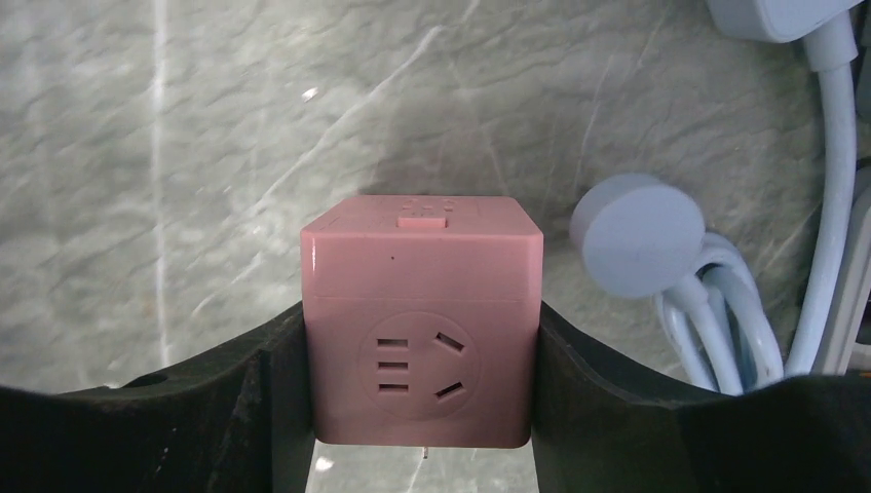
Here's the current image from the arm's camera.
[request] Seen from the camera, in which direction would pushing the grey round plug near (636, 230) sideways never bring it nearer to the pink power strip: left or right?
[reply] Right
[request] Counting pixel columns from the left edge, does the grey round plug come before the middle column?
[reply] No
